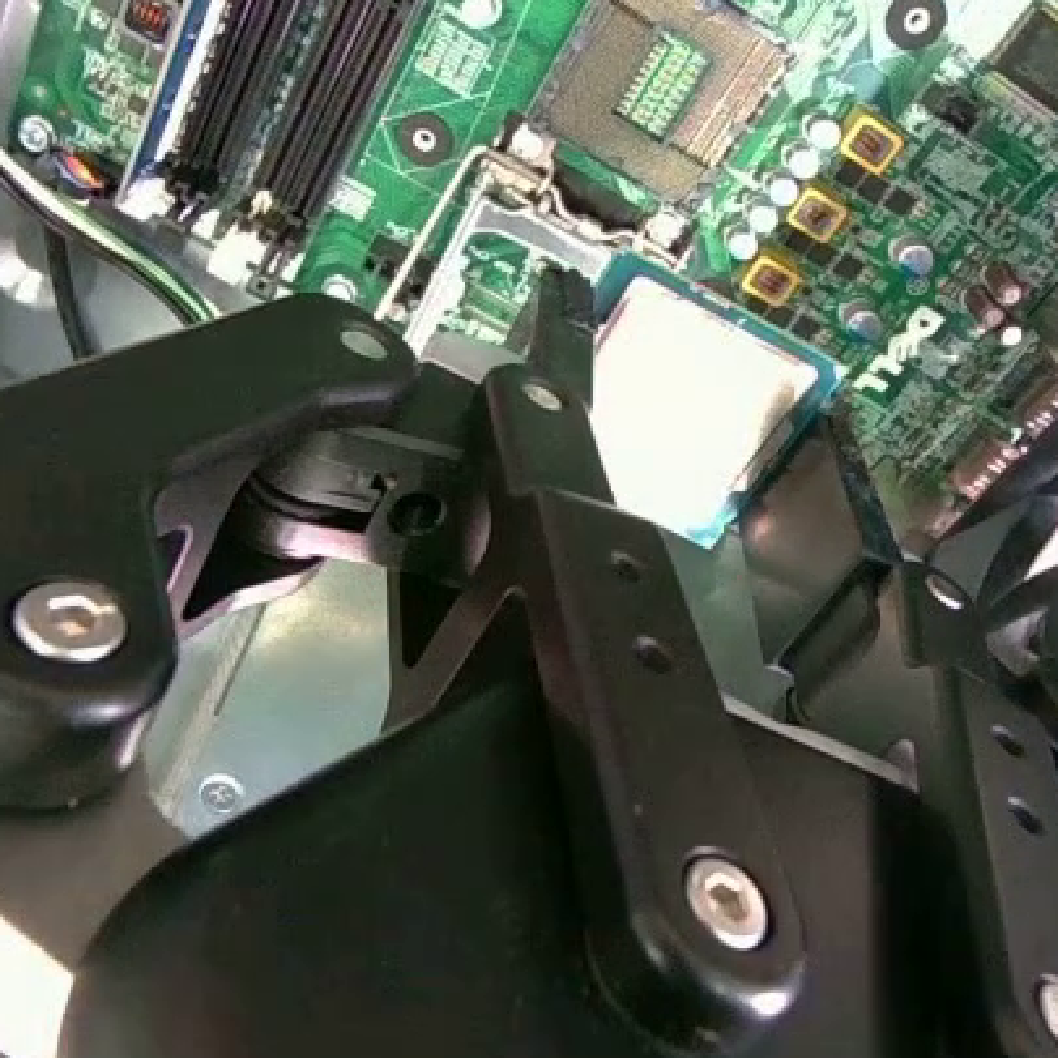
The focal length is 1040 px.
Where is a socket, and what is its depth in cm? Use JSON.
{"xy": [677, 64], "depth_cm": 21.5}
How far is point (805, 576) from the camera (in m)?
0.14
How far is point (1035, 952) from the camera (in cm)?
7.2
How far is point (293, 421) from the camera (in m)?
0.09
